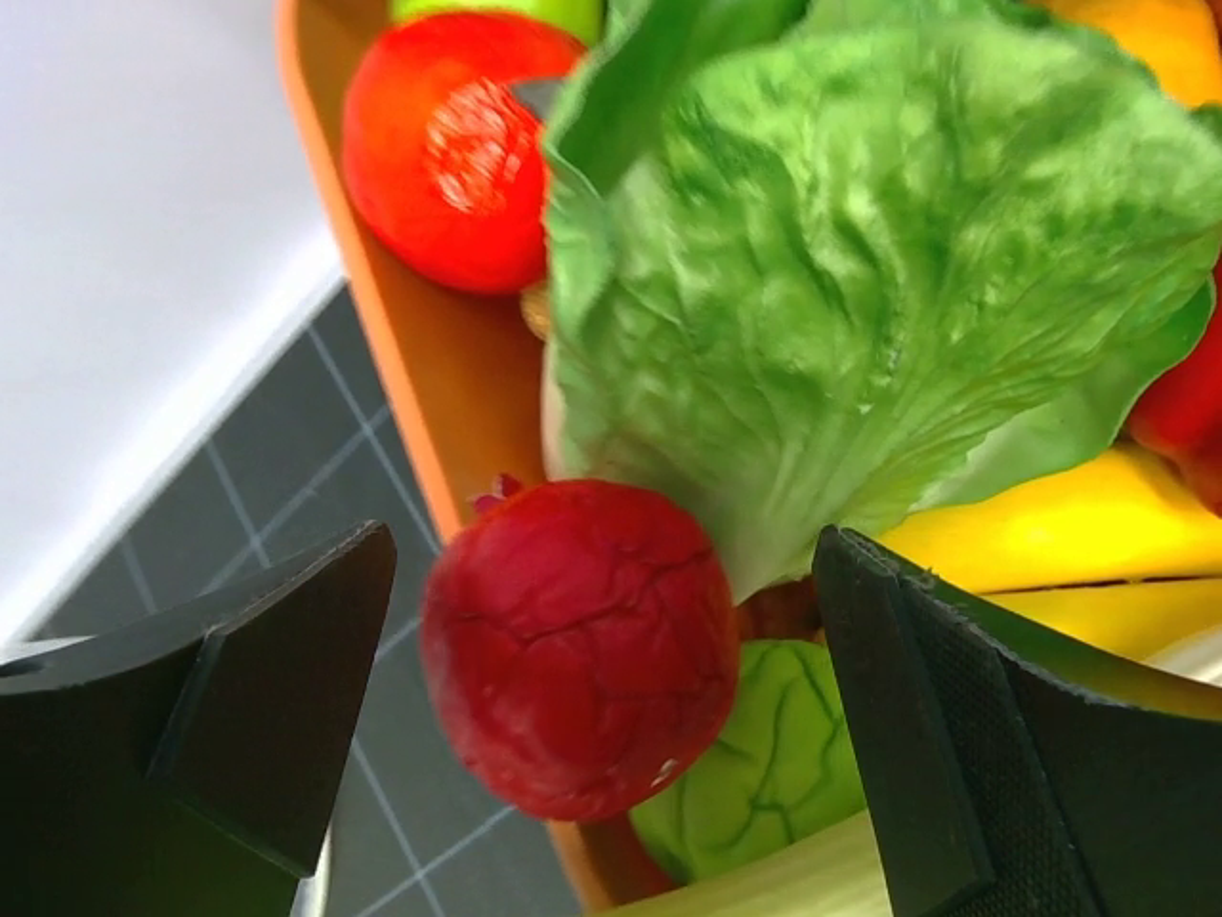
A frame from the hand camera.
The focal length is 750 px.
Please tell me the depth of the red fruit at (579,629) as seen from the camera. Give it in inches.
5.1 in
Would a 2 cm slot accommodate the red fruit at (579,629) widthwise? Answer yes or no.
no
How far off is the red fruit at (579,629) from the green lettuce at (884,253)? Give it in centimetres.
7.9 cm
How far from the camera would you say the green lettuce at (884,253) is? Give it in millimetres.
115 mm
